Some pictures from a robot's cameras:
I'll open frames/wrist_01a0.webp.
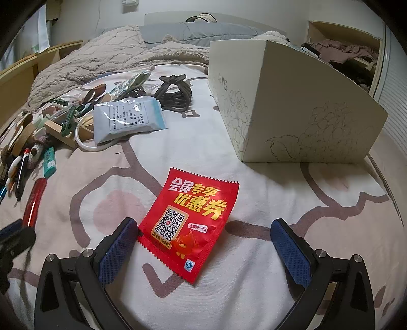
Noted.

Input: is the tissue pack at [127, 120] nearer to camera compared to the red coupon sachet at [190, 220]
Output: No.
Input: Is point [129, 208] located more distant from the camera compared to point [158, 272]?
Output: Yes.
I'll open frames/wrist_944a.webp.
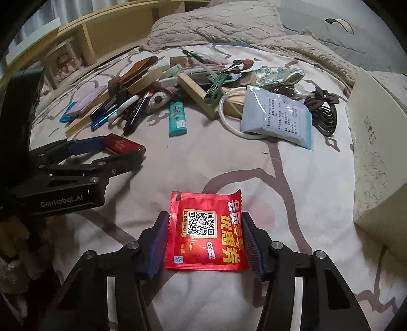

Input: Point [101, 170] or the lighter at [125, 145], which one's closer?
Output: Point [101, 170].
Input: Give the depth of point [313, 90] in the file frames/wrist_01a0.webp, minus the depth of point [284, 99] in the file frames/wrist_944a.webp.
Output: -76 mm.
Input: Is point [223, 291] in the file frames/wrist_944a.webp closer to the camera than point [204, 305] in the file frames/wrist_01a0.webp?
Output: No.
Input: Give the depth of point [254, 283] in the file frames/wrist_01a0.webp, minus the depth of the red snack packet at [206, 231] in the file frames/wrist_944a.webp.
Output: -35 mm.
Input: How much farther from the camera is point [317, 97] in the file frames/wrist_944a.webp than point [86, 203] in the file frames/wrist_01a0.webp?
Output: 63 mm.
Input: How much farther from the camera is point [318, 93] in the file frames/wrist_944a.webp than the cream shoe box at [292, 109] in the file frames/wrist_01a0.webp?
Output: 53 mm.
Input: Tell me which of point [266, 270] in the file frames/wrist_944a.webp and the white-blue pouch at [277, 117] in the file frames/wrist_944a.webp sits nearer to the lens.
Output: Point [266, 270] in the file frames/wrist_944a.webp.
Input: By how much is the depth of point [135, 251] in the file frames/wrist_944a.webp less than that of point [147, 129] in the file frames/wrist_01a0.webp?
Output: 110 mm.
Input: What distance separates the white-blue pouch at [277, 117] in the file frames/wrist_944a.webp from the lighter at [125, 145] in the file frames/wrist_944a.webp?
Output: 179 mm.
